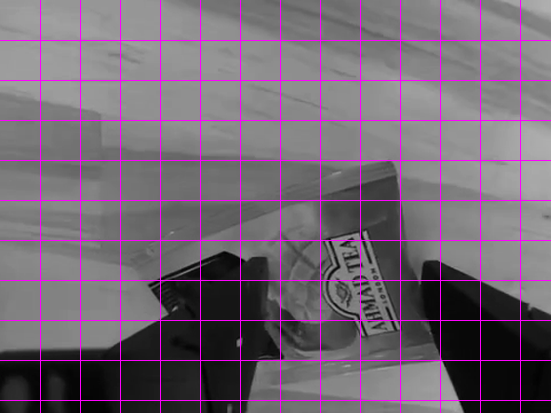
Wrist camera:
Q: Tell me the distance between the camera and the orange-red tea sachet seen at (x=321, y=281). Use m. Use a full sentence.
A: The estimated depth of the orange-red tea sachet seen at (x=321, y=281) from the camera is 0.090 m.
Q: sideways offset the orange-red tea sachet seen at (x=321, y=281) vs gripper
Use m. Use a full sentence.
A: The side-to-side move that centers the gripper on the orange-red tea sachet seen at (x=321, y=281) is 0.008 m to the left.
